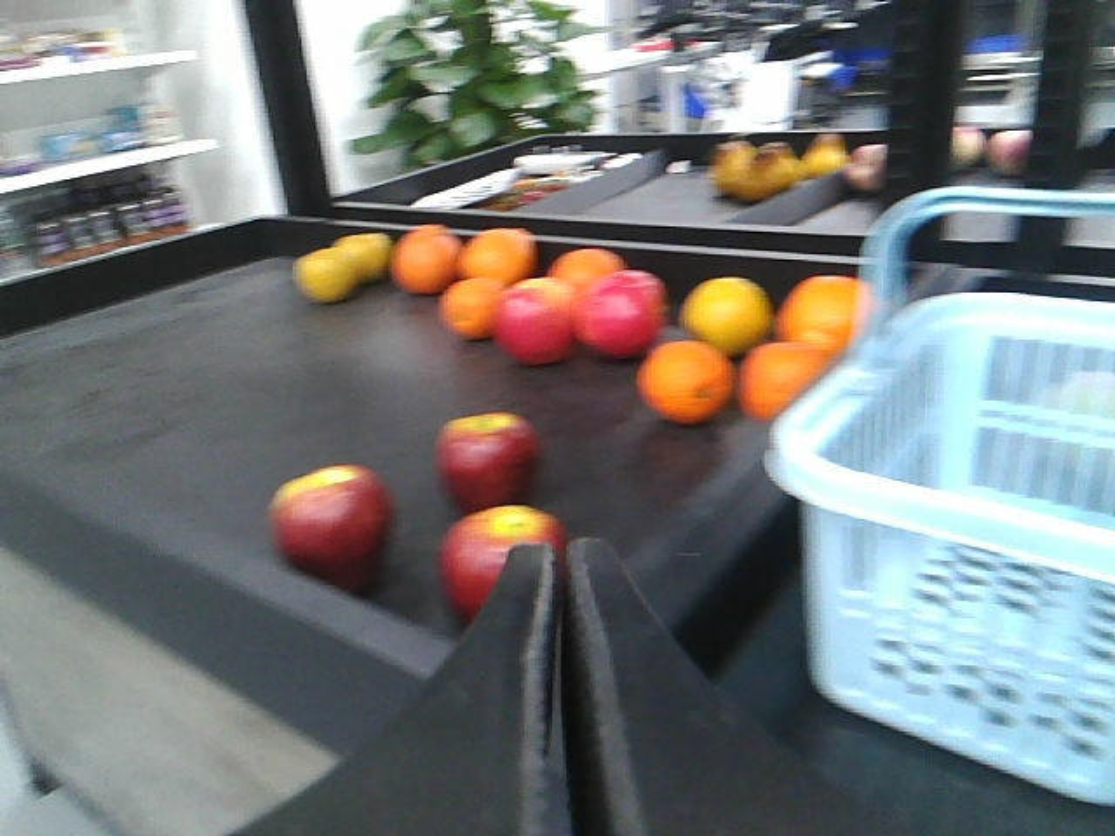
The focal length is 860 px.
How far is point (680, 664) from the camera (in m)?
0.086
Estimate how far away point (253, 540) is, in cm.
66.7
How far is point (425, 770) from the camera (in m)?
0.066
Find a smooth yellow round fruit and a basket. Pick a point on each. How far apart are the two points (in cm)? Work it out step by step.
Smooth yellow round fruit: pixel (725, 312), depth ≈ 86.7 cm
Basket: pixel (946, 460), depth ≈ 59.4 cm
Gap in the image plane ≈ 16.0 cm
Depth gap = 86.7 - 59.4 = 27.3 cm
Distance = √(gap in the image plane² + depth gap²) = √(16.0² + 27.3²) = 31.6 cm
